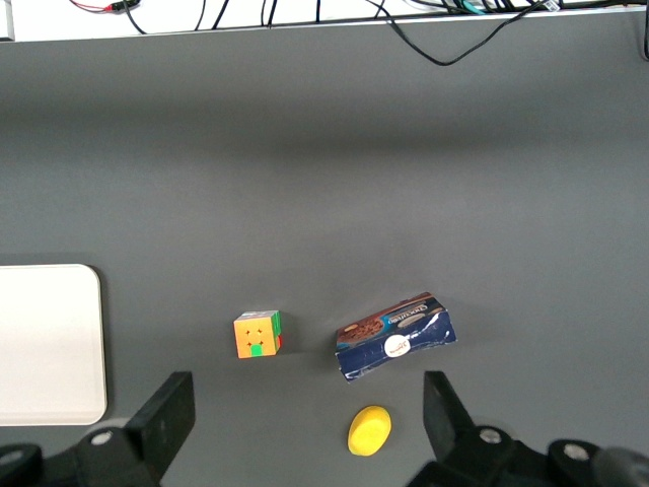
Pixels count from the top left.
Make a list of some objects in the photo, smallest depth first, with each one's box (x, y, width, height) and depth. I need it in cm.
1. blue cookie box: [336, 309, 120, 72], 52.2 cm
2. colorful puzzle cube: [234, 310, 48, 48], 56.8 cm
3. yellow lemon: [348, 406, 43, 51], 60.4 cm

